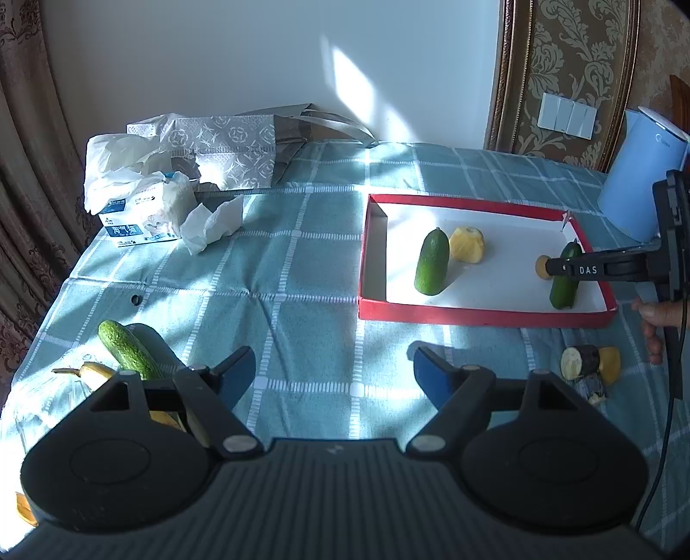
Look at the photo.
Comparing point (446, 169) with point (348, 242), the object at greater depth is point (446, 169).
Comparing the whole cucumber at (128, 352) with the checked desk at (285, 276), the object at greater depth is the checked desk.
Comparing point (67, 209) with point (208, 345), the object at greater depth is point (67, 209).
